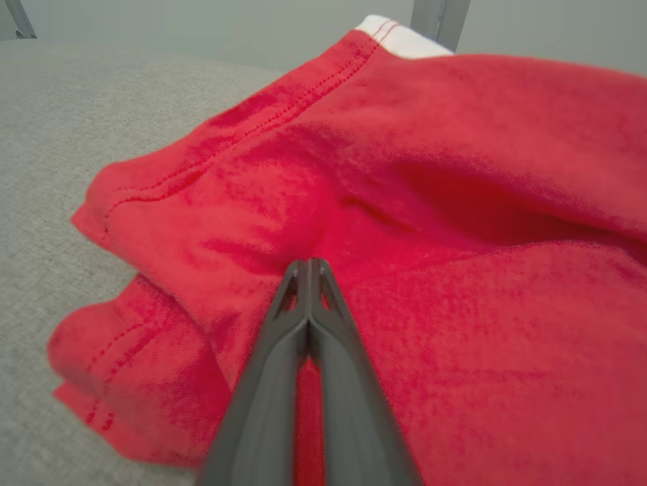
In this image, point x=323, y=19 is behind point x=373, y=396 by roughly 45.6 centimetres.
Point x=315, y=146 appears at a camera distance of 11.1 centimetres.
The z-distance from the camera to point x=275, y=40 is 56.9 centimetres.
